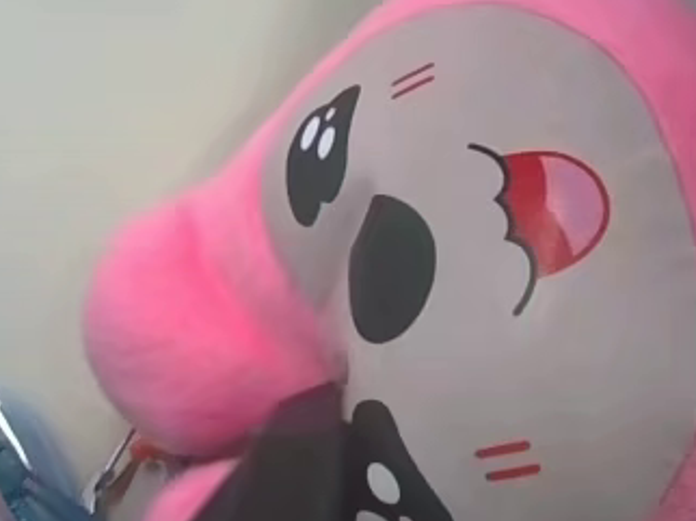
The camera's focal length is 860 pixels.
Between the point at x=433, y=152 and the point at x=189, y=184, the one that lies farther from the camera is the point at x=189, y=184.
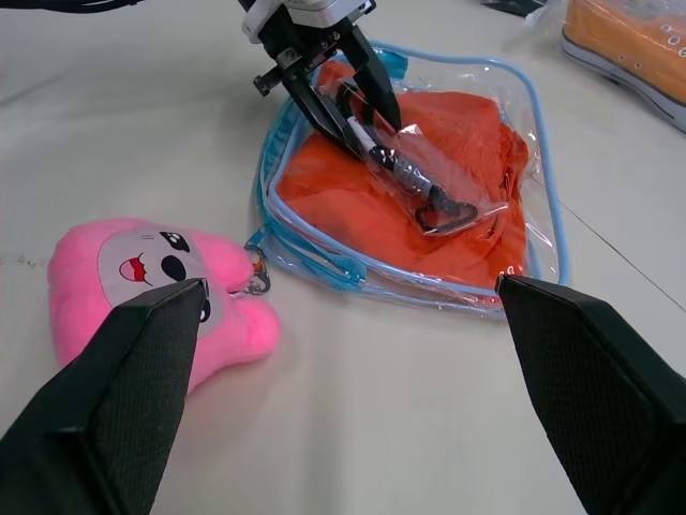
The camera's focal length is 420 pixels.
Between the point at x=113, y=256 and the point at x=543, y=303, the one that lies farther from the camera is the point at x=113, y=256.
